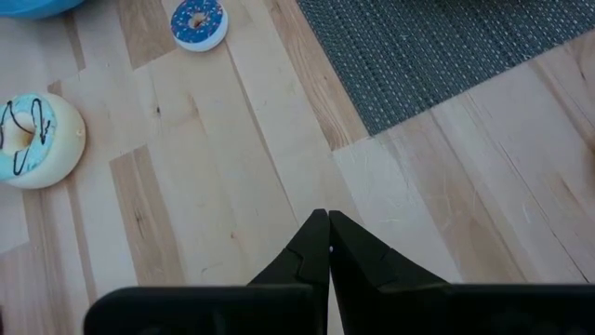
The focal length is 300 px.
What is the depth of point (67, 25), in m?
0.30
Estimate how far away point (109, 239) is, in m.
0.24
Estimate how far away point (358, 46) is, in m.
0.24
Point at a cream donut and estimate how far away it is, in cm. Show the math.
Location: (42, 125)
Endpoints: (42, 94), (42, 186)
Size in pixels = 186 - 94 = 92 px
True size ~ 7.6 cm
Depth = focal length * true size / size in pixels = 300 * 7.6 / 92 = 24.8 cm
